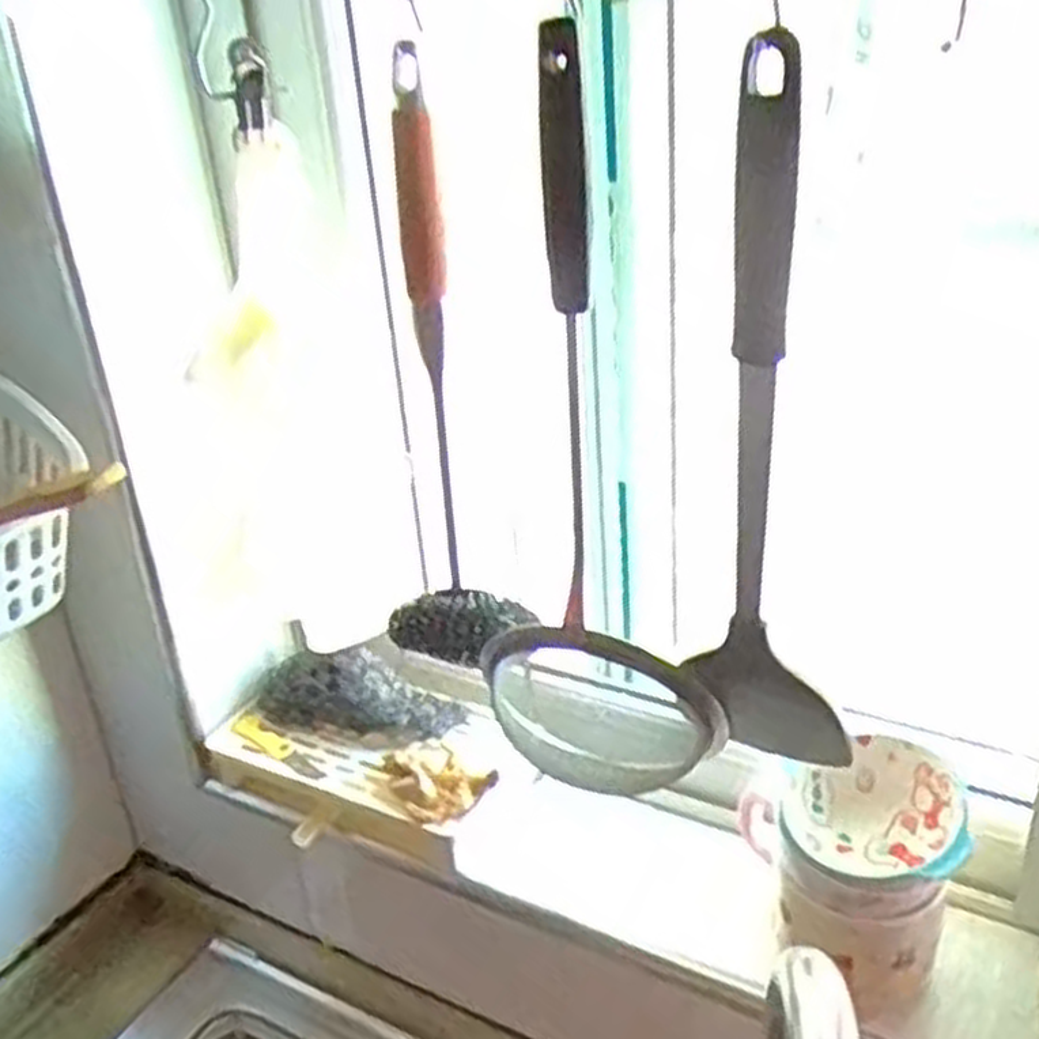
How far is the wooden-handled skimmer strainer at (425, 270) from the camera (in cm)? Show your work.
Opposite edges: (396, 44), (521, 624)
Actual size ≈ 29.4 cm
Apparent size = √((521 − 396)² + (624 − 44)²) = 593 px
Focal length ≈ 1070 px
Distance = focal length × actual size / apparent size = 1070 × 29.4 / 593 = 53.0 cm
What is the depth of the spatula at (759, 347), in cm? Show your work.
Opposite edges: (758, 33), (806, 764)
Actual size ≈ 32.1 cm
Apparent size = √((806 − 758)² + (764 − 33)²) = 733 px
Distance = focal length × actual size / apparent size = 1070 × 32.1 / 733 = 46.9 cm
